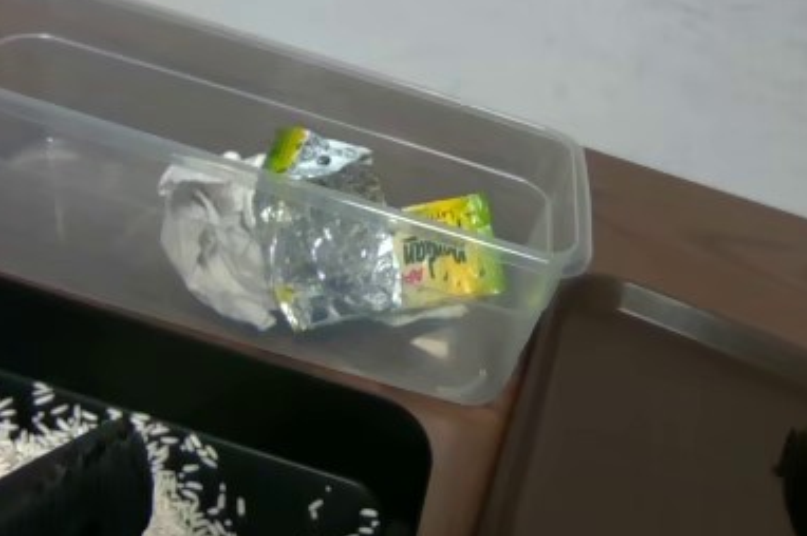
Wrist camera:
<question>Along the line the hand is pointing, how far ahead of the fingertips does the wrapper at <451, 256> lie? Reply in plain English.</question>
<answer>Close to 17.0 cm.</answer>
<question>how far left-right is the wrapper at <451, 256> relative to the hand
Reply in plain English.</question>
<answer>0.6 cm left, more or less.</answer>
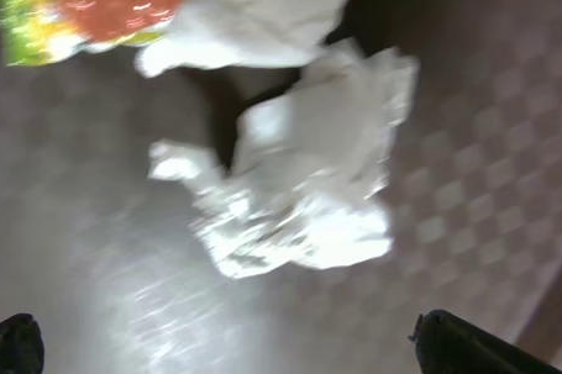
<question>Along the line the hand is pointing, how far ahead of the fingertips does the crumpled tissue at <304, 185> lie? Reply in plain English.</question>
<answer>Close to 4.7 cm.</answer>
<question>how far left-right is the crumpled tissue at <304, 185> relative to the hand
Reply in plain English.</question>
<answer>2.6 cm right, more or less.</answer>
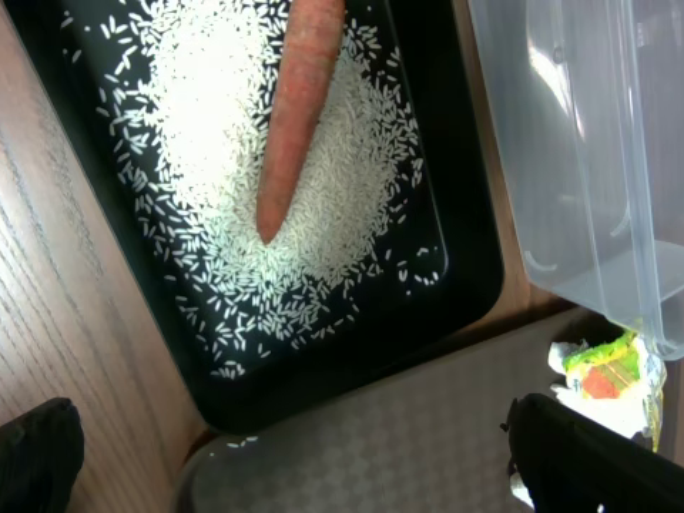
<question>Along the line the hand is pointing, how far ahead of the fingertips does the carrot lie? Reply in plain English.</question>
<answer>Close to 16.6 cm.</answer>
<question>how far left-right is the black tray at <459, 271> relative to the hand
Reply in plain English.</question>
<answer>10.6 cm right, more or less.</answer>
